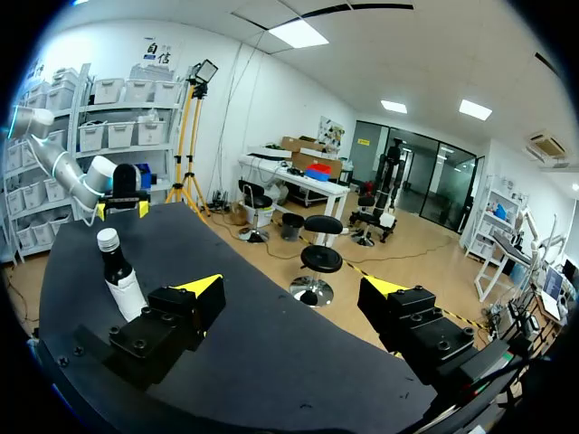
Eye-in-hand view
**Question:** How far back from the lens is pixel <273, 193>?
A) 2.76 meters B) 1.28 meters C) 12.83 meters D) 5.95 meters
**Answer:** A) 2.76 meters

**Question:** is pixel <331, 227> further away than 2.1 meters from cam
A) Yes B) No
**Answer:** B) No

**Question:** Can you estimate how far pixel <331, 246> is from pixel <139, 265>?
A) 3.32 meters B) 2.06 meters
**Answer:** B) 2.06 meters

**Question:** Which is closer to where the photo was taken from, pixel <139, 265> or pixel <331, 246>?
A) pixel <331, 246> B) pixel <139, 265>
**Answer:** B) pixel <139, 265>

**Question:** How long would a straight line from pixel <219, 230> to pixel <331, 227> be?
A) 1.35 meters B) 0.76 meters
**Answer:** A) 1.35 meters

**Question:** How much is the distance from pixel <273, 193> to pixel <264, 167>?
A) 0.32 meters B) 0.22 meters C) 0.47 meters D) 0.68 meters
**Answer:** D) 0.68 meters

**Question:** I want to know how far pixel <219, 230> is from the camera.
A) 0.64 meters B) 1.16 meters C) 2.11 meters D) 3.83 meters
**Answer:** C) 2.11 meters

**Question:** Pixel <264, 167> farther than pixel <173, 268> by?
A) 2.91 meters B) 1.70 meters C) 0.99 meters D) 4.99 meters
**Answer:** B) 1.70 meters

